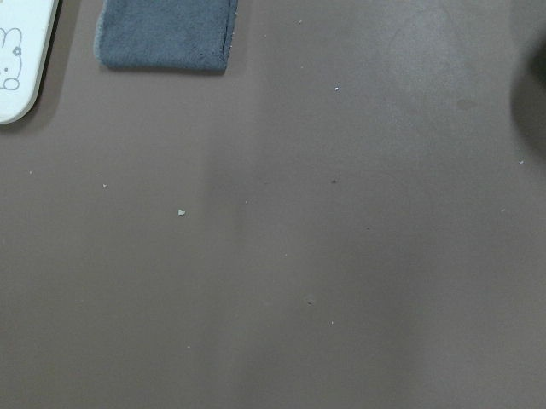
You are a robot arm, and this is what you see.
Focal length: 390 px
The camera sees pixel (83, 263) at a depth of thirty-five centimetres.
Relative to the camera, pixel (169, 136) sits at a depth of thirty-four centimetres.
Pixel (493, 242) lies at roughly twenty-eight centimetres from the camera.
When pixel (365, 168) and pixel (68, 75) are compared by camera distance, the farther is pixel (68, 75).
